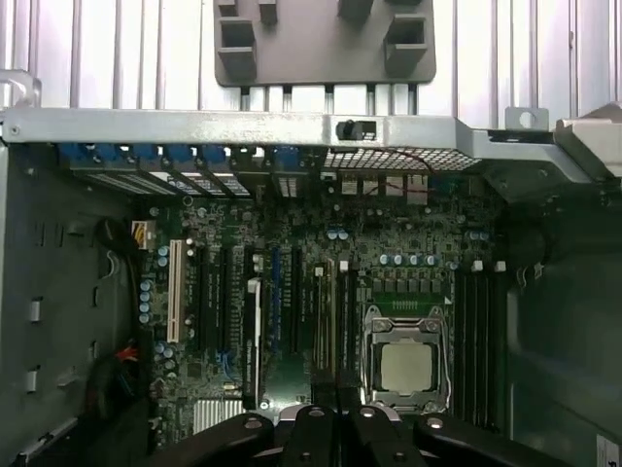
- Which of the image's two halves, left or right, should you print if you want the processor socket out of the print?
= left
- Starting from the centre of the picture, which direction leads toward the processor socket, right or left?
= right
